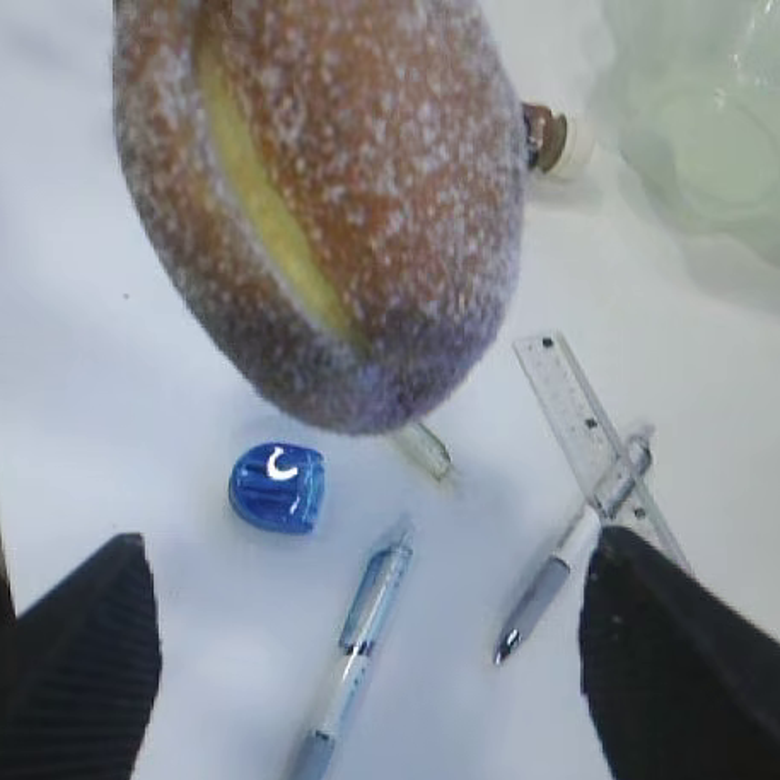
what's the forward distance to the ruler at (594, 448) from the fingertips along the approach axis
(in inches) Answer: 10.5 in
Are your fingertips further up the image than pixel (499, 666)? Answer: Yes
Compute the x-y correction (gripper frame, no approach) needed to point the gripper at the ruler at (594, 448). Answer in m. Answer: Right by 0.120 m and down by 0.133 m
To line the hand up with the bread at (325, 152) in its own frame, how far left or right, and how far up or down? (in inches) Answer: Left by 0.2 in and up by 2.1 in
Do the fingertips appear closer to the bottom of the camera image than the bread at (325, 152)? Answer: Yes
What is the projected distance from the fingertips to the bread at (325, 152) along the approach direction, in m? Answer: 0.018 m
